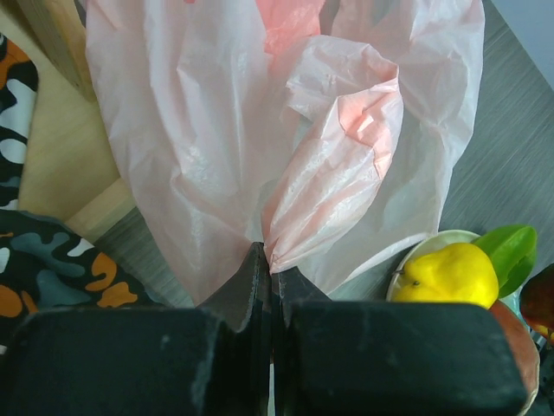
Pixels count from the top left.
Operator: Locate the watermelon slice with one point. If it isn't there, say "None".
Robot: None
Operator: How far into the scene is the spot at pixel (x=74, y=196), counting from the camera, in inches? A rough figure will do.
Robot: That's 12 in.
